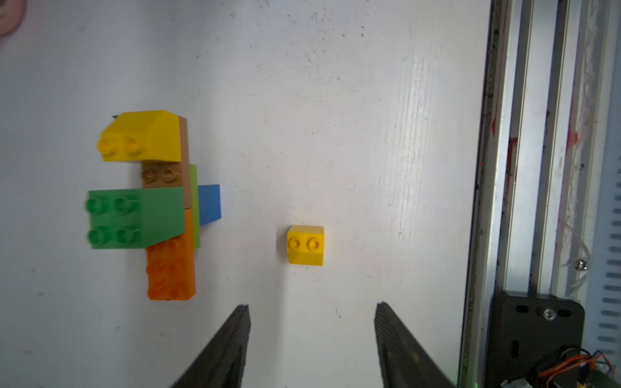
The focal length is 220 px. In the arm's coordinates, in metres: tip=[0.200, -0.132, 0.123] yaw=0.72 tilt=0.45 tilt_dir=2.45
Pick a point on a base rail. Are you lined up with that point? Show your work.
Base rail: at (523, 167)
Going straight down, the gripper lands at: (317, 251)
Error right in the image ≈ 0.184 m
Error up in the image ≈ 0.066 m
Image right, in the arm's axes = (cos(yaw), sin(yaw)) = (cos(0.72), sin(0.72)) = (0.752, 0.659)
Image up, in the arm's axes = (-sin(yaw), cos(yaw)) = (-0.659, 0.752)
Move = error right · image right + error up · image up = 0.184 · (0.752, 0.659) + 0.066 · (-0.659, 0.752) = (0.095, 0.171) m
Goal = tip + move = (0.200, -0.132) + (0.095, 0.171) = (0.295, 0.039) m
Length of the move = √(0.095² + 0.171²) = 0.196 m
Lined up (within 0.02 m)? 0.196 ≥ 0.02, so no
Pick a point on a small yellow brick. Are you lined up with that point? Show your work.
Small yellow brick: at (305, 246)
Going straight down, the gripper lands at: (317, 251)
Error right in the image ≈ -0.010 m
Error up in the image ≈ 0.004 m
Image right, in the arm's axes = (cos(yaw), sin(yaw)) = (cos(0.72), sin(0.72)) = (0.752, 0.659)
Image up, in the arm's axes = (-sin(yaw), cos(yaw)) = (-0.659, 0.752)
Move = error right · image right + error up · image up = -0.010 · (0.752, 0.659) + 0.004 · (-0.659, 0.752) = (-0.010, -0.004) m
Goal = tip + move = (0.200, -0.132) + (-0.010, -0.004) = (0.190, -0.136) m
Length of the move = √((-0.010)² + (-0.004)²) = 0.011 m
Lined up (within 0.02 m)? 0.011 < 0.02, so yes
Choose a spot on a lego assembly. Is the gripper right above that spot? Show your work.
Lego assembly: at (150, 201)
Going straight down, the gripper lands at: (317, 251)
Error right in the image ≈ -0.096 m
Error up in the image ≈ 0.043 m
Image right, in the arm's axes = (cos(yaw), sin(yaw)) = (cos(0.72), sin(0.72)) = (0.752, 0.659)
Image up, in the arm's axes = (-sin(yaw), cos(yaw)) = (-0.659, 0.752)
Move = error right · image right + error up · image up = -0.096 · (0.752, 0.659) + 0.043 · (-0.659, 0.752) = (-0.101, -0.031) m
Goal = tip + move = (0.200, -0.132) + (-0.101, -0.031) = (0.099, -0.163) m
Length of the move = √((-0.101)² + (-0.031)²) = 0.106 m
Lined up (within 0.02 m)? 0.106 ≥ 0.02, so no
